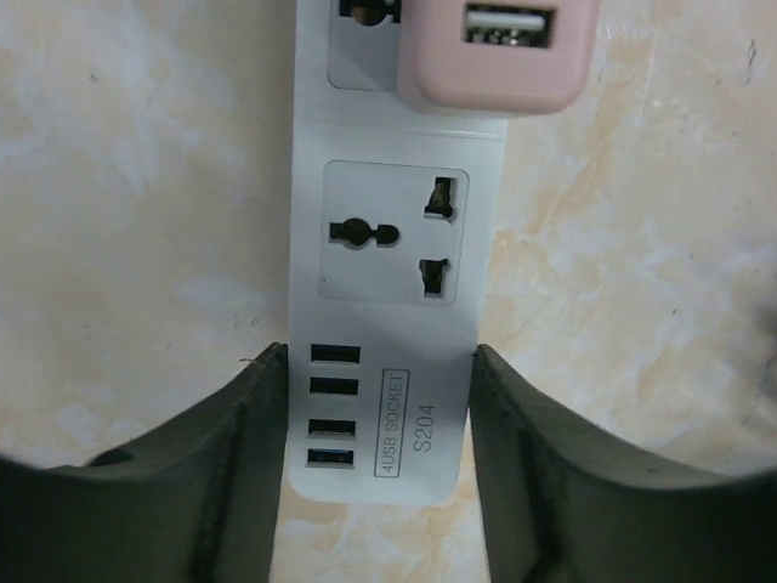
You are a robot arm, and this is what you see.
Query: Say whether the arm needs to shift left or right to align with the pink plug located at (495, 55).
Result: Right, no doubt.
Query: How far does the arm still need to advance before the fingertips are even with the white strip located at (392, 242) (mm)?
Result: 8 mm in the pointing direction.
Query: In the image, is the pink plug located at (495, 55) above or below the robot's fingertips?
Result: The pink plug located at (495, 55) appears above the robot's fingertips in the image.
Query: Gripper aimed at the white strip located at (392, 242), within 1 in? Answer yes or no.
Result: No.
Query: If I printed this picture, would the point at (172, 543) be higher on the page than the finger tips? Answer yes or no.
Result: No.
